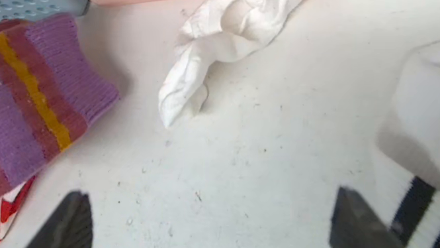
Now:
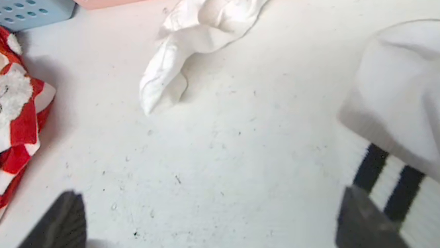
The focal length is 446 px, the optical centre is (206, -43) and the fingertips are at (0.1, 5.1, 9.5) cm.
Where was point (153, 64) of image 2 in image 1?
[174, 73]
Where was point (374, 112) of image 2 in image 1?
[415, 138]
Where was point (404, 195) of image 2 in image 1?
out of view
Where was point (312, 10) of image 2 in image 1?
[343, 21]
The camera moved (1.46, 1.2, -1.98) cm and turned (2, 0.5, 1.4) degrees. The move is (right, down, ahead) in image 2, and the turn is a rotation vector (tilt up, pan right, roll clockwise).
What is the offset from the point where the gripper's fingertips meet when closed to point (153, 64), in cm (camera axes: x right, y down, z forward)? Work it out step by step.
Match in image 1: (174, 73)
Lens distortion: small
With the camera's turn undone = (174, 73) rotated by (-2, -0.5, -1.4) degrees = (173, 91)
Disparity in y = 91 - 64 = 27 px
Pixels from centre = 91 - (-43) = 134 px
Depth = (focal length * move down - pixels from centre * move ahead) / disparity = (446 * 1.2 - 134 * (-1.98)) / 27 = (535.2 - (-265.32)) / 27 = 800.52 / 27 = 29.6 cm
Right of the camera ≈ -3.5 cm
Down from the camera ≈ 6.6 cm
Offset = (right, down, depth) - fingertips = (-3.5, 6.6, 29.6) - (0.1, 5.1, 9.5) = (-3.6, 1.5, 20.1) cm
Between the fingers? no
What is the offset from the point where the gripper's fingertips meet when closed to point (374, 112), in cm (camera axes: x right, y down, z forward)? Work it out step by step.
Match in image 1: (415, 138)
Lens distortion: small
With the camera's turn undone = (415, 138) rotated by (-2, -0.5, -1.4) degrees = (418, 150)
Disparity in x = 418 - 374 = 44 px
Pixels from centre = 418 - 206 = 212 px
Depth = (focal length * move right - pixels from centre * move ahead) / disparity = (446 * 1.46 - 212 * (-1.98)) / 44 = (651.16 - (-419.76)) / 44 = 1070.92 / 44 = 24.3 cm
Right of the camera ≈ 9.1 cm
Down from the camera ≈ 7.8 cm
Offset = (right, down, depth) - fingertips = (9.1, 7.8, 24.3) - (0.1, 5.1, 9.5) = (9.0, 2.7, 14.8) cm
Between the fingers? no
